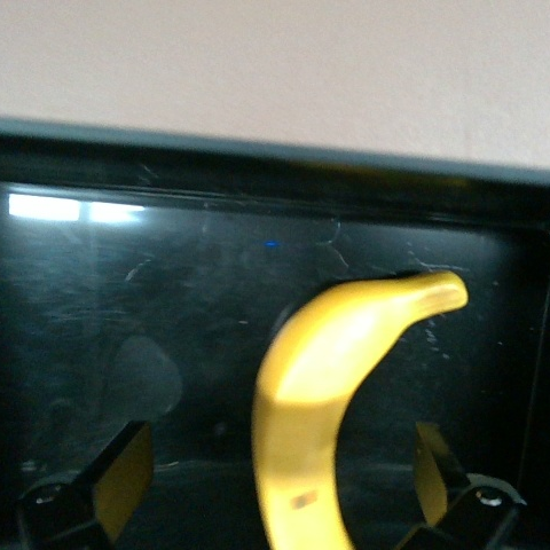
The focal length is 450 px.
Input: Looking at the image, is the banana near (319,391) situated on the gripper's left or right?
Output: Right.
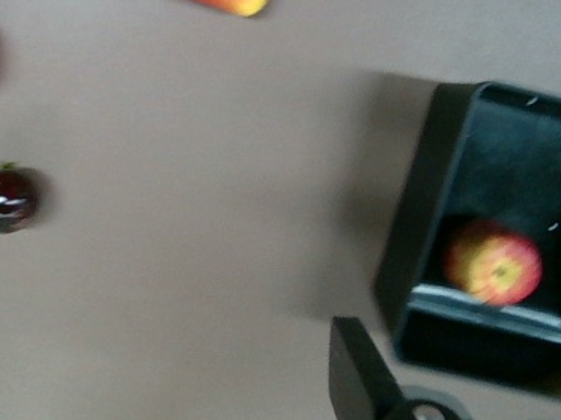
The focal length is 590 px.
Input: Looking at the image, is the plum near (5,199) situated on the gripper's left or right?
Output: Left.
